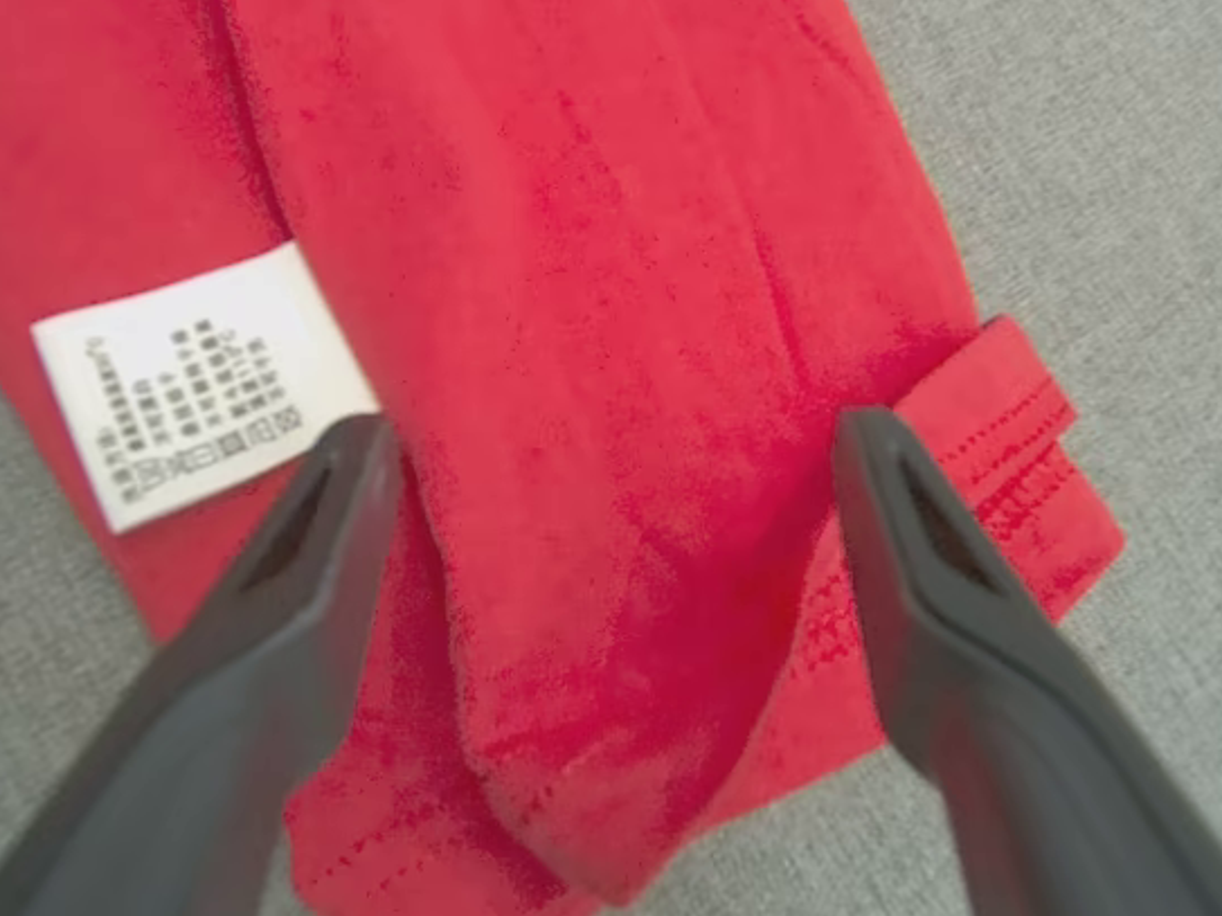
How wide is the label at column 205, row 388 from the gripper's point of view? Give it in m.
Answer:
Around 0.031 metres.
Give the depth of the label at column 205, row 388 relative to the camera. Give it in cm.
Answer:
Around 12.6 centimetres.
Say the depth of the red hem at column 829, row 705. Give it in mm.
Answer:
Around 137 millimetres.
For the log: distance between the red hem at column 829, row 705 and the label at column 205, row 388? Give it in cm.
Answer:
Around 8.4 centimetres.
